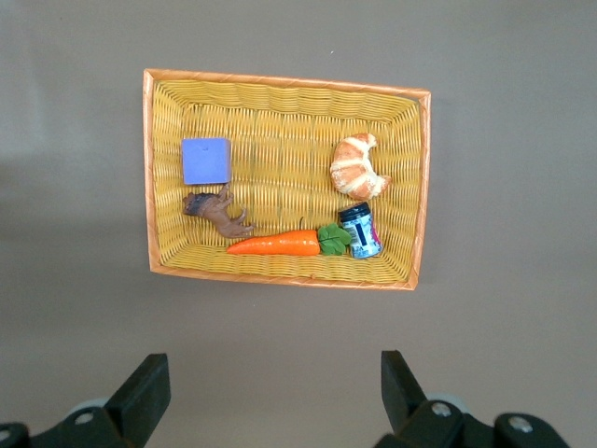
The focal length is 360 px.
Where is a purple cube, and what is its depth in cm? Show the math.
Pixel: (206, 156)
Edges: (182, 161), (229, 161)
Size in pixels = 229 - 182 = 47 px
Actual size ≈ 6.4 cm
Distance = focal length × actual size / size in pixels = 360 × 6.4 / 47 = 49.0 cm
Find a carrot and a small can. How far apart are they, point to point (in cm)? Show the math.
Carrot: at (295, 242), depth ≈ 54.5 cm
Small can: at (355, 217), depth ≈ 52.7 cm
Difference in the image plane ≈ 9.6 cm
Depth difference = 54.5 - 52.7 = 1.8 cm
Distance = √(difference in the image plane² + depth difference²) = √(9.6² + 1.8²) = 9.8 cm
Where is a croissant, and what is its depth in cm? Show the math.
Pixel: (355, 179)
Edges: (345, 138), (369, 199)
Size in pixels = √((369 - 345)² + (199 - 138)²) = 66 px
Actual size ≈ 9.5 cm
Distance = focal length × actual size / size in pixels = 360 × 9.5 / 66 = 51.8 cm
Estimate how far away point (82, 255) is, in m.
0.576
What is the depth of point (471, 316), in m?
0.595
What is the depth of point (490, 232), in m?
0.577
